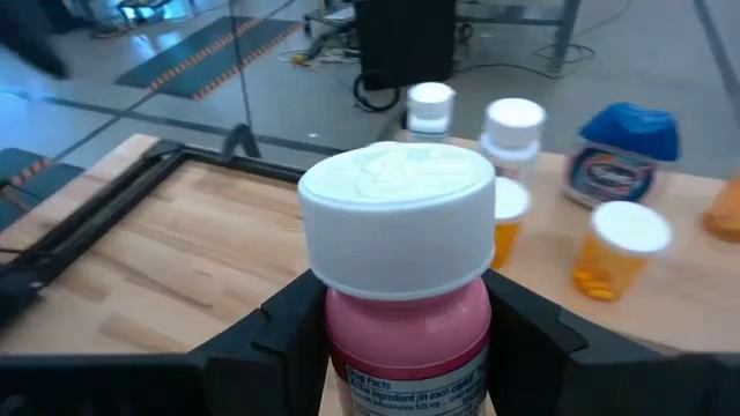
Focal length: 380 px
Q1. Were the two exactly the same model, which would appear tinier in this gripper's view, the pink bottle at x=407, y=318 or the squat blue bottle at x=620, y=146?
A1. the squat blue bottle

Q2. In the camera image, which one lacks the other on its right side: the white cap at x=397, y=225 or the squat blue bottle at x=620, y=146?
A2. the squat blue bottle

Q3. Which of the image's two halves, left or right, should you print if you want the squat blue bottle at x=620, y=146 out of the print?
A3. left

Q4. The orange bottle at x=616, y=250 sits toward which compass direction, east or west, if this photo was taken with the camera level and looking south?
A4. west

Q5. Reading the scene right to left like a line of text, which comes first, the white cap at x=397, y=225 or the orange bottle at x=616, y=250?
A5. the orange bottle

